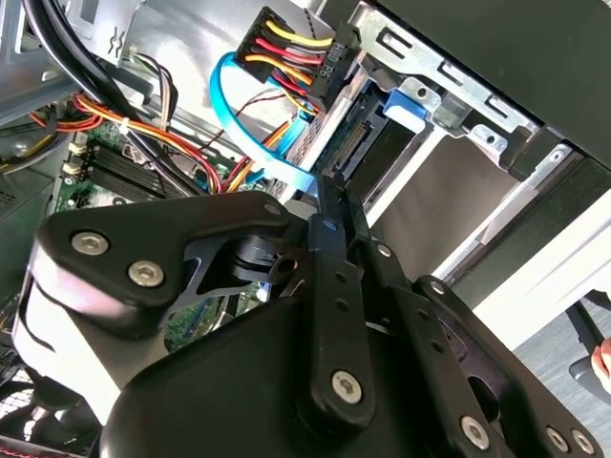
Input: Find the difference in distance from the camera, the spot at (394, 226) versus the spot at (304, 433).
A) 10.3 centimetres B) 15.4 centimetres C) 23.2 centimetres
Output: C)
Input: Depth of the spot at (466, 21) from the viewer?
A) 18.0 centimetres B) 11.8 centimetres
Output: B)
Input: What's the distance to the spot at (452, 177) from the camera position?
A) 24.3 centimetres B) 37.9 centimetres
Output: A)
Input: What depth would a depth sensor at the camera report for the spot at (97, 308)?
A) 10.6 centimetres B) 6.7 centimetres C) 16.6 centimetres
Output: B)
